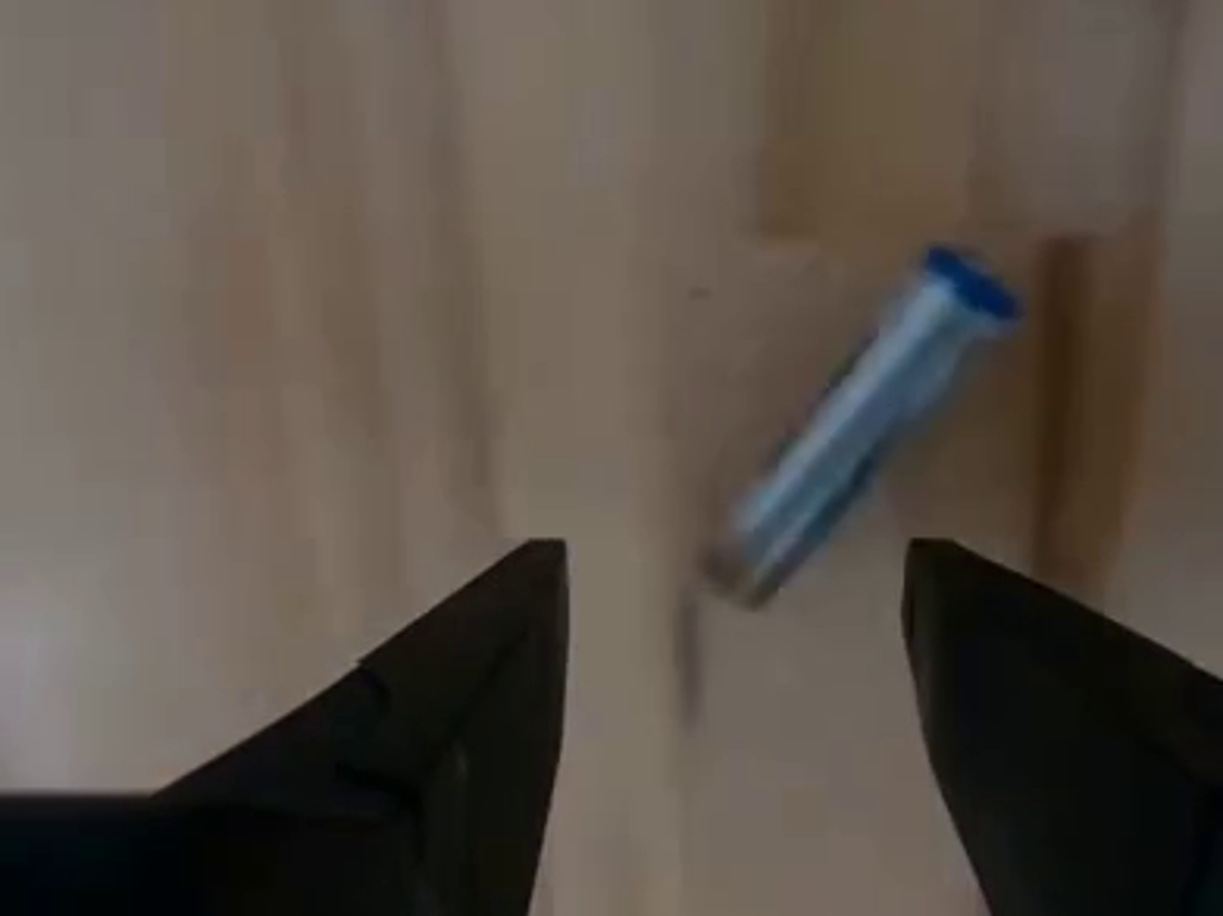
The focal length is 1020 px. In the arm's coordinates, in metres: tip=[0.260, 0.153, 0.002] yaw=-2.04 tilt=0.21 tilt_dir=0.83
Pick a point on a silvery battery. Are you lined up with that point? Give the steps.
Silvery battery: pixel (952, 311)
Where the gripper would land: (734, 566)
Offset right in the picture ≈ 0.020 m
Offset up in the picture ≈ 0.031 m
Picture right, in the arm's axes = (cos(yaw), sin(yaw)) = (cos(-2.04), sin(-2.04)) = (-0.452, -0.892)
Picture up, in the arm's axes = (-sin(yaw), cos(yaw)) = (0.892, -0.452)
Move = offset right · picture right + offset up · picture up = 0.020 · (-0.452, -0.892) + 0.031 · (0.892, -0.452) = (0.019, -0.032) m
Target = tip + move = (0.260, 0.153) + (0.019, -0.032) = (0.279, 0.121) m
Length of the move = √(0.019² + (-0.032)²) = 0.037 m
Lined up (within 0.02 m)? 0.037 ≥ 0.02, so no
